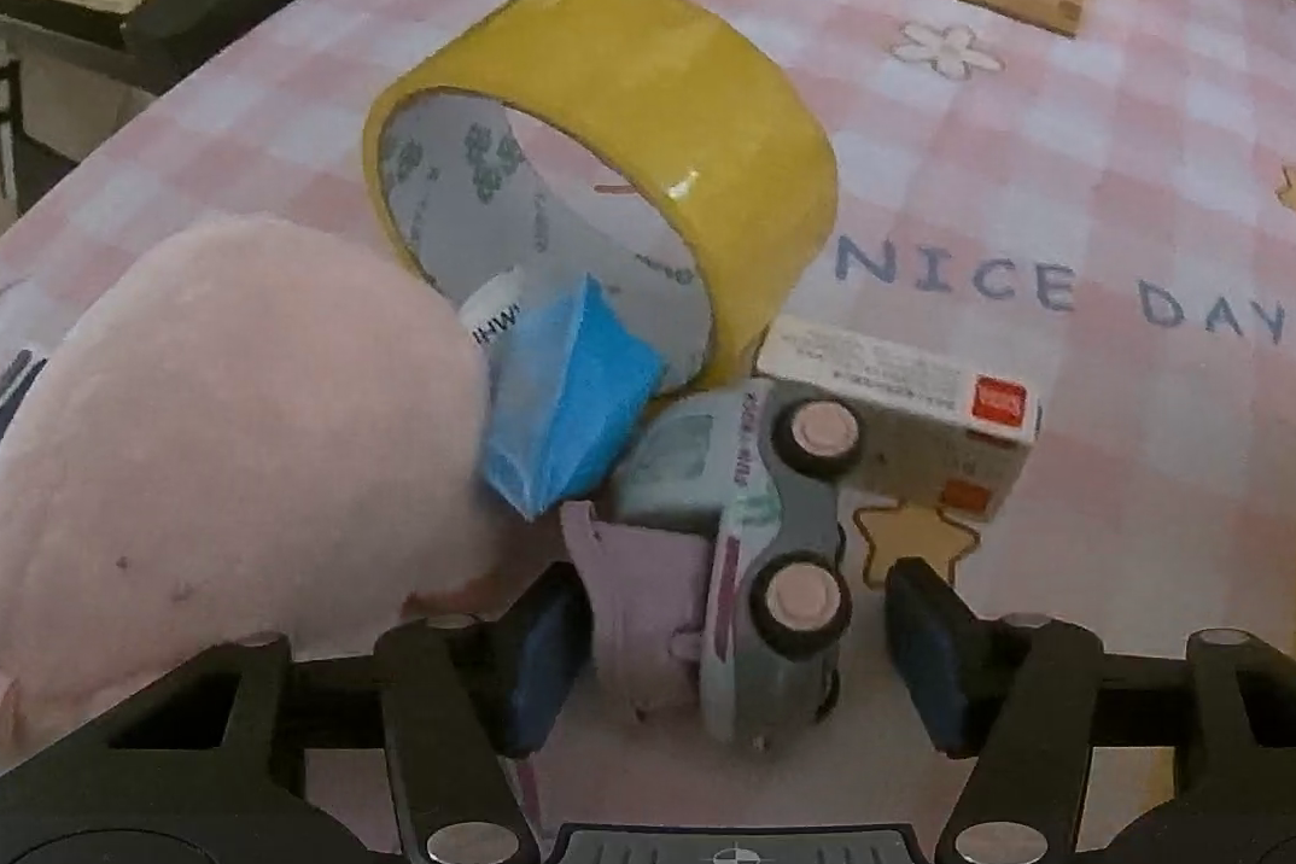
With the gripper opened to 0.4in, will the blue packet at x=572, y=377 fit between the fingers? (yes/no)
no
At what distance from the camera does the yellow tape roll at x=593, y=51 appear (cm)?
14.6cm
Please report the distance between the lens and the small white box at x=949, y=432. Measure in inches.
6.4in
